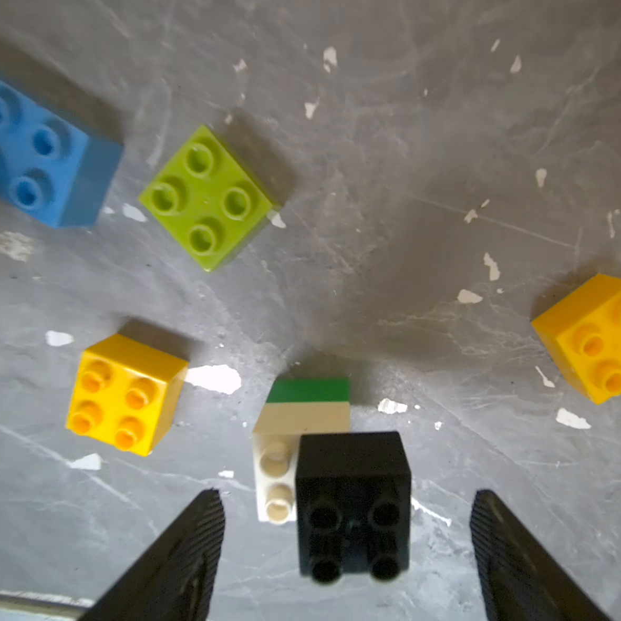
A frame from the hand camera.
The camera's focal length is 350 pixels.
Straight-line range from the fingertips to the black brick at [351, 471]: 0.4 inches.
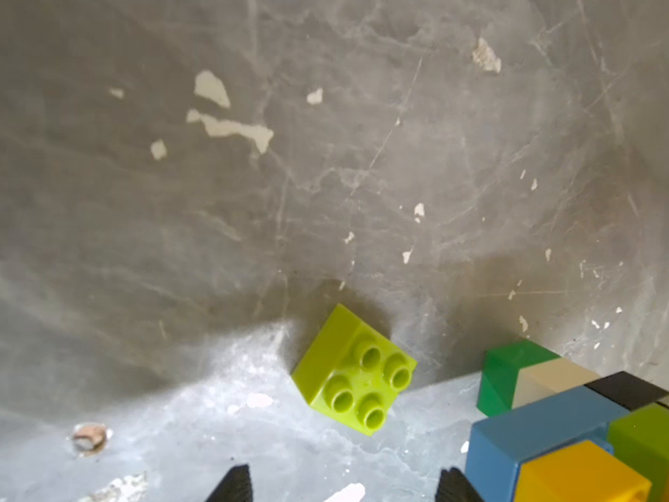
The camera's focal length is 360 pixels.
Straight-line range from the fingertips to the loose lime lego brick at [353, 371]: 1.4 inches.
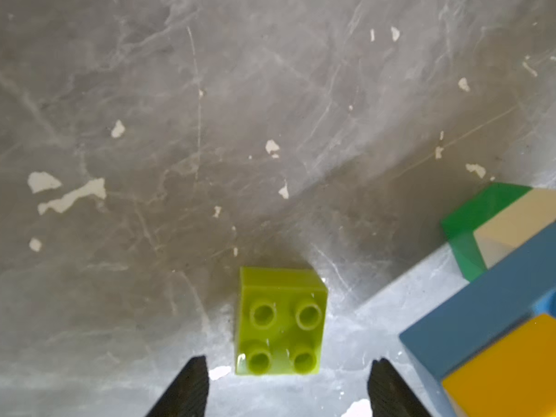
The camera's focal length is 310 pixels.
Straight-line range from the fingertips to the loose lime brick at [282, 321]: 0.7 inches.
